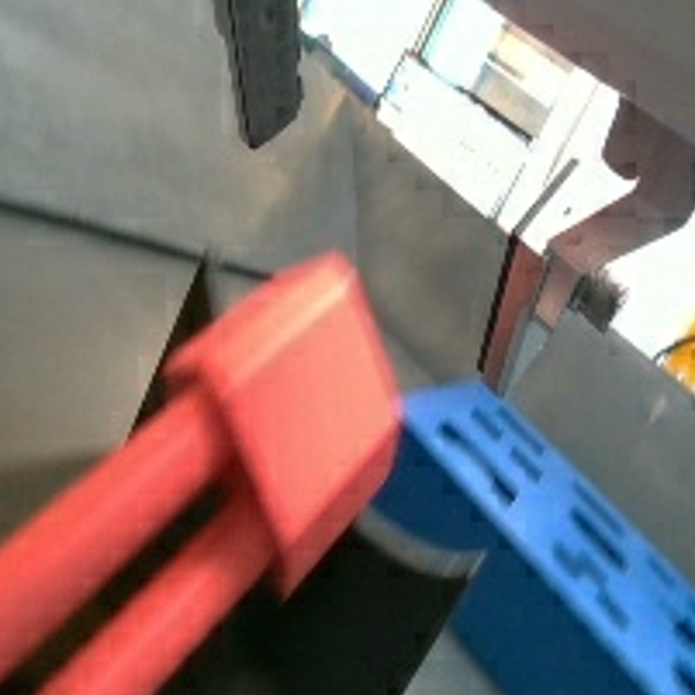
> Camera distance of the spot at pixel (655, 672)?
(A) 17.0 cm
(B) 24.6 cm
B
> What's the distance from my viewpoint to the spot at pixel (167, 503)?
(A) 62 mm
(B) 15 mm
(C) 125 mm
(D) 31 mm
C
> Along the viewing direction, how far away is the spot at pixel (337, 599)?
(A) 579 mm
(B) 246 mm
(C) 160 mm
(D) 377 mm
C
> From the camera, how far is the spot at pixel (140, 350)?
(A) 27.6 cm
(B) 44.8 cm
A
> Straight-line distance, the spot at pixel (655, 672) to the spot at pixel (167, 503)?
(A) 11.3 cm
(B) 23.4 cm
B
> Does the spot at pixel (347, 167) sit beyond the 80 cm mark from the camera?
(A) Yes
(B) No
B
